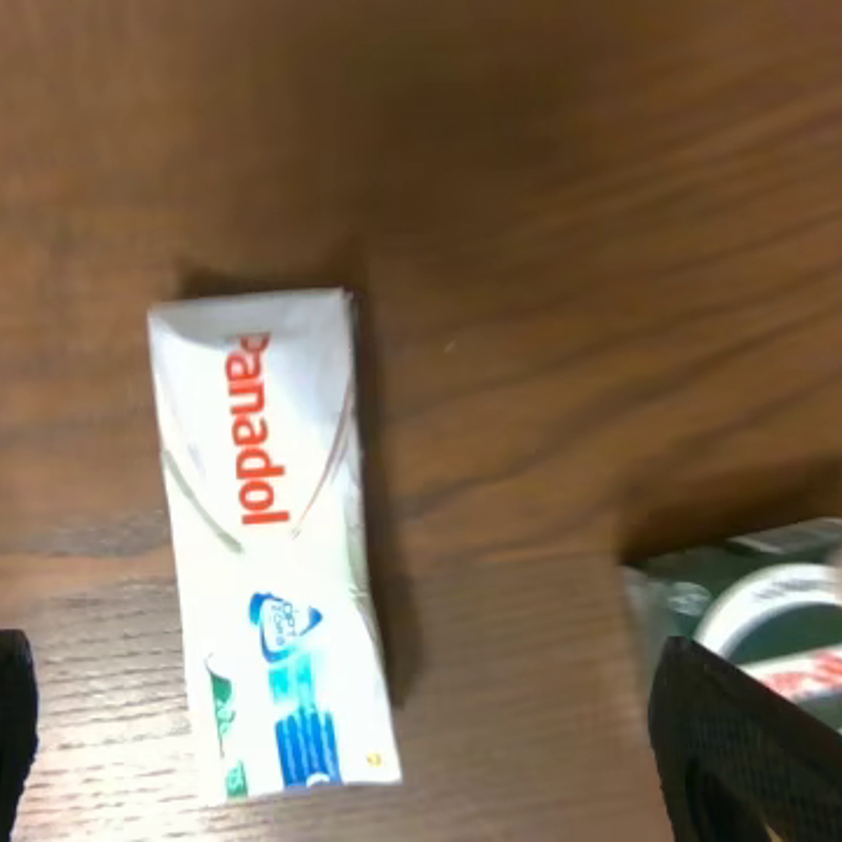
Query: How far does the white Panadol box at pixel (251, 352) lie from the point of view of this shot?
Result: ~0.181m
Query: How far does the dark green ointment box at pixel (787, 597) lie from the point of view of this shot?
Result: ~0.186m
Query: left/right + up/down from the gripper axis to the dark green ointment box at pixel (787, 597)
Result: Right: 0.109m; down: 0.046m
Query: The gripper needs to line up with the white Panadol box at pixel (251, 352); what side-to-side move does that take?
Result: Left: 0.022m
